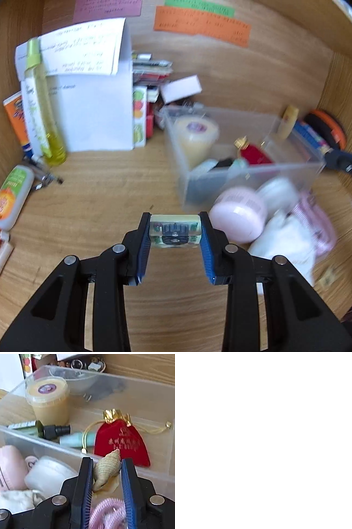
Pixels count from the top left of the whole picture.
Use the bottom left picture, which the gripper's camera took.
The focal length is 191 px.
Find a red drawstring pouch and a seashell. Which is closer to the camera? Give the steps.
Red drawstring pouch: pixel (121, 441), depth ~ 24.6 cm
Seashell: pixel (107, 469), depth ~ 11.8 cm
Compare the depths: 11.8 < 24.6
Answer: seashell
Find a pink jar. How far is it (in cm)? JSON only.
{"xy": [7, 468], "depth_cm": 17.6}
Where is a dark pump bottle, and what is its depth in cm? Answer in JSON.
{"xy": [47, 430], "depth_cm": 25.3}
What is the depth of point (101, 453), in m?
0.240
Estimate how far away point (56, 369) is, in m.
0.311
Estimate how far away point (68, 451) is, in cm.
17.5
